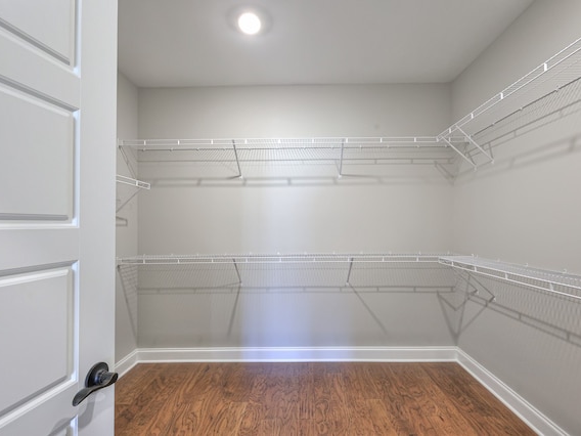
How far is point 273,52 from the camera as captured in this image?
2.01 m

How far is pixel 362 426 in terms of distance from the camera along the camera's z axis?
1622mm

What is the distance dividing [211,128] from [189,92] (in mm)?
362

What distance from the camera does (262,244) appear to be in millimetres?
2432

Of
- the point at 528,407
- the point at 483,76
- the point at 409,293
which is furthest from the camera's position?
the point at 409,293

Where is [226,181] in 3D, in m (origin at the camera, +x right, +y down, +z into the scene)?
(-0.54, -0.31, 2.45)

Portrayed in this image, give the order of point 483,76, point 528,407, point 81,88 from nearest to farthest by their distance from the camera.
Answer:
point 81,88 < point 528,407 < point 483,76

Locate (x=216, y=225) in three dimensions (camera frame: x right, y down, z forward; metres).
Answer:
(-0.62, 0.06, 2.46)

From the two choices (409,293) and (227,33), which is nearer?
(227,33)

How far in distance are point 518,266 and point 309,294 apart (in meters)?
1.45

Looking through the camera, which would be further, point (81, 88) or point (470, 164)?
point (470, 164)

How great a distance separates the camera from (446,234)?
2.39 meters

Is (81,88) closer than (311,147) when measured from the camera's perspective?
Yes

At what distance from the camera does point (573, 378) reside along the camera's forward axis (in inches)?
53.0

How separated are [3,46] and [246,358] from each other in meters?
2.39

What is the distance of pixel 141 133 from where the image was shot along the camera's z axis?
98.0 inches

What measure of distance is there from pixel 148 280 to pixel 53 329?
201 centimetres

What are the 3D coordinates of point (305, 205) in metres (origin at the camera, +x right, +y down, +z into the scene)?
(0.13, -0.11, 2.42)

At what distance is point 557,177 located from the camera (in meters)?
1.42

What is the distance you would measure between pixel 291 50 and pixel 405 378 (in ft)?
8.13

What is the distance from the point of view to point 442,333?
2367mm

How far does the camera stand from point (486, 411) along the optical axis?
5.60 feet

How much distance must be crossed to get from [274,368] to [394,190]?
5.70 ft
